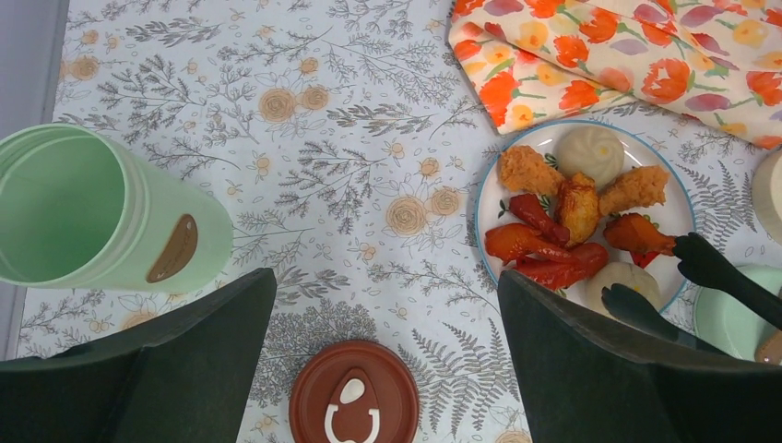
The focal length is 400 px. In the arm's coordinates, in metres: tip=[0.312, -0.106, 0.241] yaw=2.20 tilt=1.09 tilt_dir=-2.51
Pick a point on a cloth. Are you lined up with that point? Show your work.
Cloth: at (645, 46)
Where the gripper would land if lowered straight down: (393, 298)
Error right in the picture ≈ 0.239 m
Error up in the picture ≈ 0.230 m
Picture right, in the arm's axes = (cos(yaw), sin(yaw)) = (cos(2.20), sin(2.20)) = (-0.589, 0.808)
Picture up, in the arm's axes = (-sin(yaw), cos(yaw)) = (-0.808, -0.589)
Move = error right × picture right + error up × picture up = 0.239 × (-0.589, 0.808) + 0.230 × (-0.808, -0.589) = (-0.327, 0.058) m
New position = tip + move = (0.312, -0.106) + (-0.327, 0.058) = (-0.015, -0.048) m
Distance to move = √((-0.327)² + 0.058²) = 0.332 m
Lined up (within 0.02 m)? 0.332 ≥ 0.02, so no
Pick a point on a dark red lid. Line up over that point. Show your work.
Dark red lid: at (353, 406)
Where the gripper would land if lowered straight down: (393, 298)
Error right in the picture ≈ -0.035 m
Error up in the picture ≈ -0.094 m
Picture right, in the arm's axes = (cos(yaw), sin(yaw)) = (cos(2.20), sin(2.20)) = (-0.589, 0.808)
Picture up, in the arm's axes = (-sin(yaw), cos(yaw)) = (-0.808, -0.589)
Move = error right × picture right + error up × picture up = -0.035 × (-0.589, 0.808) + (-0.094) × (-0.808, -0.589) = (0.097, 0.027) m
New position = tip + move = (0.312, -0.106) + (0.097, 0.027) = (0.409, -0.079) m
Distance to move = √(0.097² + 0.027²) = 0.101 m
Already lined up (within 0.02 m)? 0.101 ≥ 0.02, so no
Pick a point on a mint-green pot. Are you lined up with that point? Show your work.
Mint-green pot: at (83, 221)
Where the gripper would land if lowered straight down: (393, 298)
Error right in the picture ≈ -0.263 m
Error up in the picture ≈ 0.062 m
Picture right, in the arm's axes = (cos(yaw), sin(yaw)) = (cos(2.20), sin(2.20)) = (-0.589, 0.808)
Picture up, in the arm's axes = (-sin(yaw), cos(yaw)) = (-0.808, -0.589)
Move = error right × picture right + error up × picture up = -0.263 × (-0.589, 0.808) + 0.062 × (-0.808, -0.589) = (0.105, -0.249) m
New position = tip + move = (0.312, -0.106) + (0.105, -0.249) = (0.417, -0.355) m
Distance to move = √(0.105² + (-0.249)²) = 0.270 m
Lined up (within 0.02 m)? 0.270 ≥ 0.02, so no
